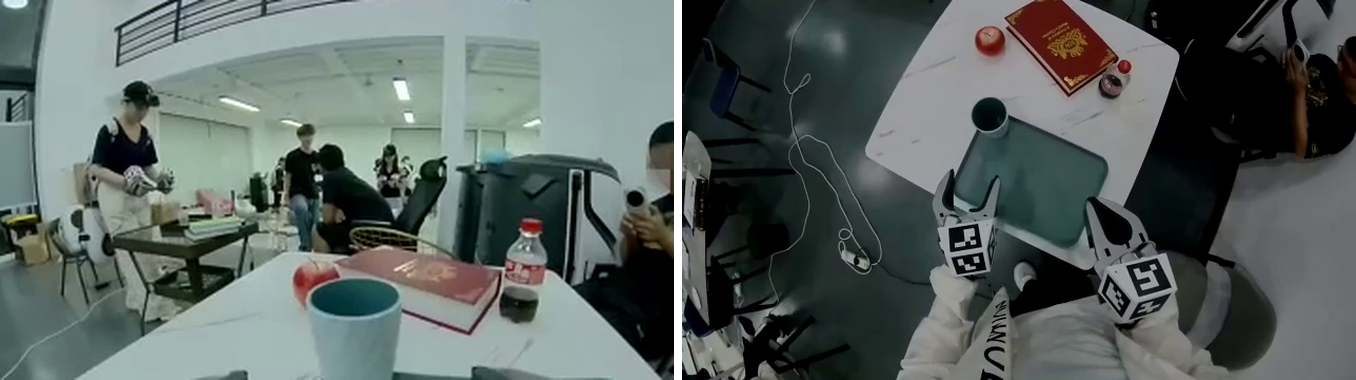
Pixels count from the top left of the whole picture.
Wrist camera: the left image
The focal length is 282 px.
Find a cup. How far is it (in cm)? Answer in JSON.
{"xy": [357, 345], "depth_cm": 20.3}
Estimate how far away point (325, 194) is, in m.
1.908
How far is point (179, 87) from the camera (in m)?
4.351
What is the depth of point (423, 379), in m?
0.281
